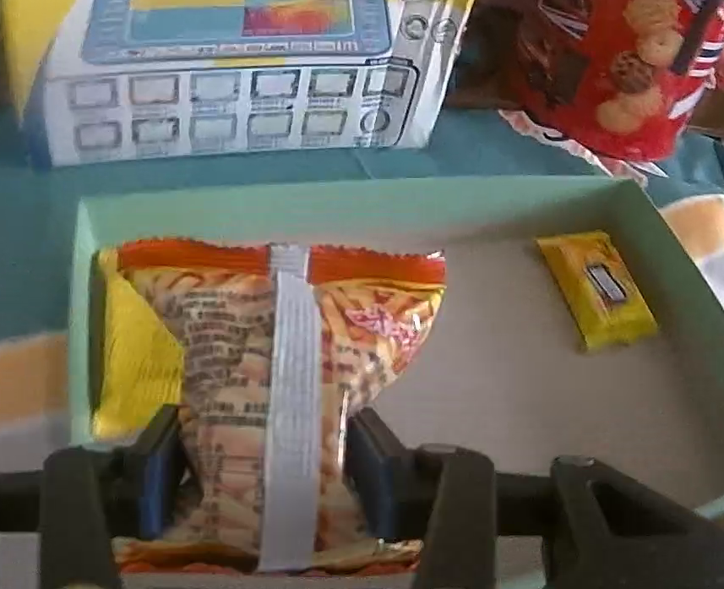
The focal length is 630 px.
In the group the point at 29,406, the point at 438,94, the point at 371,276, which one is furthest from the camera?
the point at 438,94

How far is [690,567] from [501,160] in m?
0.47

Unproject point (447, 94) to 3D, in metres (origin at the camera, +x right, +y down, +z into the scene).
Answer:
(0.079, -0.176, 0.537)

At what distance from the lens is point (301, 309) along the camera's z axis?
13.2cm

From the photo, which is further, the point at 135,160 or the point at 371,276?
the point at 135,160

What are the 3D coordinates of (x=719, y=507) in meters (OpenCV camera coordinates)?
(0.190, 0.110, 0.277)

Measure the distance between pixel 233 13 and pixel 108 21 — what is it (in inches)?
3.05

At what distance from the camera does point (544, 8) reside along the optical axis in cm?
50.0

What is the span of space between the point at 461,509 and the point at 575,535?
1.7 cm

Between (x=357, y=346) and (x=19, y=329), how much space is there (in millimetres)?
267

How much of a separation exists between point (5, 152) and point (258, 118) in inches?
7.68

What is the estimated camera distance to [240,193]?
345 millimetres

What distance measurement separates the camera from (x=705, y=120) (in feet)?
2.15

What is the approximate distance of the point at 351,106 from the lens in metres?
0.45

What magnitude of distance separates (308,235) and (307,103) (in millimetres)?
111

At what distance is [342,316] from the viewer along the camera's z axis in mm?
136

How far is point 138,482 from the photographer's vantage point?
0.10 metres

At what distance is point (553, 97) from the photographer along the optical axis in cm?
52.6

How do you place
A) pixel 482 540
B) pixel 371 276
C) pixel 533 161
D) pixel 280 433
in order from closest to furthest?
pixel 482 540
pixel 280 433
pixel 371 276
pixel 533 161

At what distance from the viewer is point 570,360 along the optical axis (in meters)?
0.38

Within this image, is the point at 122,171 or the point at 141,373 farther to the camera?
the point at 122,171

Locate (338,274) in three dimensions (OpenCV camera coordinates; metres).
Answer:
(-0.005, -0.005, 0.141)

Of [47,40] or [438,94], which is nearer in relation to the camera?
[47,40]
